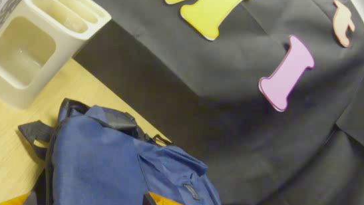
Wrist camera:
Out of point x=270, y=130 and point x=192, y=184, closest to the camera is point x=192, y=184.
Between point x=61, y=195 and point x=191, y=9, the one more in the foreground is point x=61, y=195.
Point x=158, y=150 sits 38.1 centimeters from the camera.
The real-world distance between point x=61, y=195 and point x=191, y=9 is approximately 70.5 centimeters.
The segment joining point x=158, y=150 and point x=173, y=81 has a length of 36.5 centimeters.
